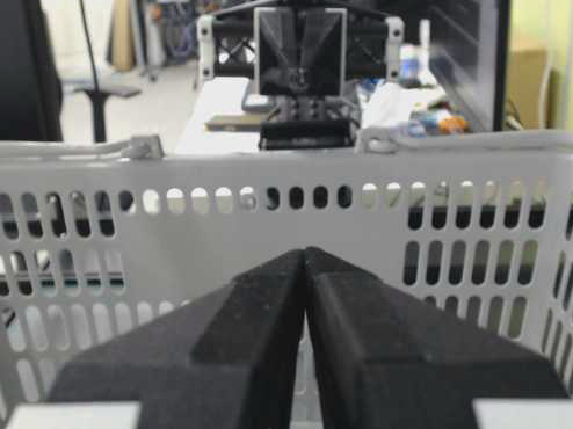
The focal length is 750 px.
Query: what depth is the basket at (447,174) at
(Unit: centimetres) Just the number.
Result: 42.5
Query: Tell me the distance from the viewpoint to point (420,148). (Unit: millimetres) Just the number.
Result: 421
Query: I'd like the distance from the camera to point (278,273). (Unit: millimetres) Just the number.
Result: 138
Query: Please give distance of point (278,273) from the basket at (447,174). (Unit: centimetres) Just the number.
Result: 30.4
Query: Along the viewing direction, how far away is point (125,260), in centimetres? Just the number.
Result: 44.3
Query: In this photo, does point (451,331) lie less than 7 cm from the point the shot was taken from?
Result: nope
